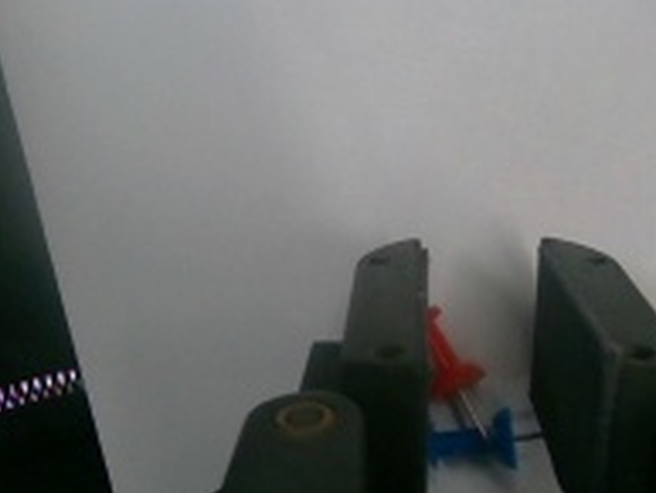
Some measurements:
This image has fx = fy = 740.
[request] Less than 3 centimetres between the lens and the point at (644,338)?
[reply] no
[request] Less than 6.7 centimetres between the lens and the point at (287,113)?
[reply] no
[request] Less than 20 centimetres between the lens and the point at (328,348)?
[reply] yes
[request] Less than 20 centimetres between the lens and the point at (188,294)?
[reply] yes
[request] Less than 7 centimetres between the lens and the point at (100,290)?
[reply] no
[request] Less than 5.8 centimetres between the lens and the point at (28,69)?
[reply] no
